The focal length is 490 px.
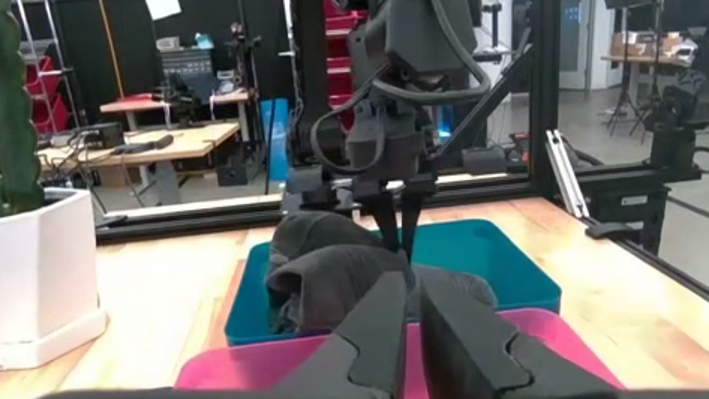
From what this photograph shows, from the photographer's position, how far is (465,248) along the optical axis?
0.53 m

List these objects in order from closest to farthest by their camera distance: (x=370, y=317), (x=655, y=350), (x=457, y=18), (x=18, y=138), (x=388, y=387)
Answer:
(x=388, y=387) → (x=370, y=317) → (x=457, y=18) → (x=655, y=350) → (x=18, y=138)

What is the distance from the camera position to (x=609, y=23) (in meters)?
4.01

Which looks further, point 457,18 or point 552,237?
point 552,237

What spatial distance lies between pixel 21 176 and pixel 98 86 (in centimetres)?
389.3

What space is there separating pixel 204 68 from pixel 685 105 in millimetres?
3353

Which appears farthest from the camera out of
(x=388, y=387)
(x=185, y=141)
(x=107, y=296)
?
(x=185, y=141)

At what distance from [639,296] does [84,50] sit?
4.29m

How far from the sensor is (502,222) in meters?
0.73

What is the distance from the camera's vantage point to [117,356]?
473 mm

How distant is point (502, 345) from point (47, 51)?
4.52 metres

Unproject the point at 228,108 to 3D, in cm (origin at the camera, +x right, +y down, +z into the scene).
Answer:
(-94.8, -68.3, 371.1)

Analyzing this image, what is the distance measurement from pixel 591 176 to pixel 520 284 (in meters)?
0.49

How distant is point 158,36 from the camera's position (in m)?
3.87

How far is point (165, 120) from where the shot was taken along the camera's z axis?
354.3 cm

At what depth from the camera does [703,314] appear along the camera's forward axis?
1.475 ft

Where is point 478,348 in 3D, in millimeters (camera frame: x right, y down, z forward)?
(18, 22, 69)

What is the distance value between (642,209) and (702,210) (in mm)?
2665

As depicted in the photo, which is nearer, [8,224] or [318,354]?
[318,354]

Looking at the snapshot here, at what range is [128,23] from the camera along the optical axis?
3.82 meters

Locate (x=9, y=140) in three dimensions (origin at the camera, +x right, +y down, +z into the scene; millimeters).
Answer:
(-317, -54, 454)

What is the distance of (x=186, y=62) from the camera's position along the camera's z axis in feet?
11.80
